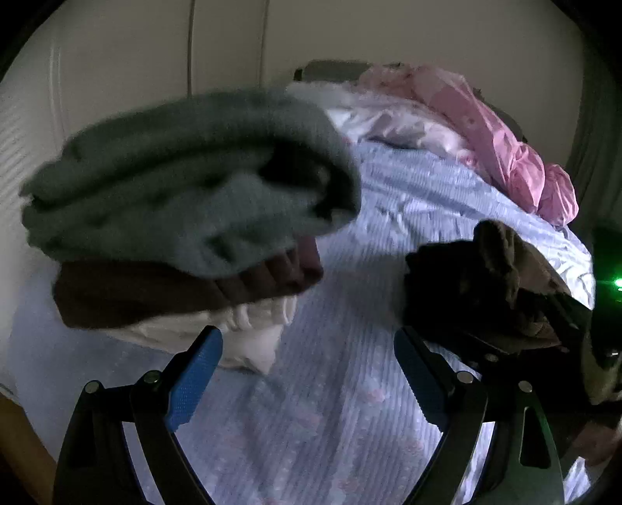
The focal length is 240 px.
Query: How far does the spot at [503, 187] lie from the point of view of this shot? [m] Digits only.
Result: 0.555
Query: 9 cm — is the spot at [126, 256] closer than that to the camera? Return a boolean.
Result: false
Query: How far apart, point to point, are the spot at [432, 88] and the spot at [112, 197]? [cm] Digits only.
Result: 90.5
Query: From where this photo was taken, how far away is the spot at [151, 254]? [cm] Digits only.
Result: 11.9
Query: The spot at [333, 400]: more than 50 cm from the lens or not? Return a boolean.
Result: false
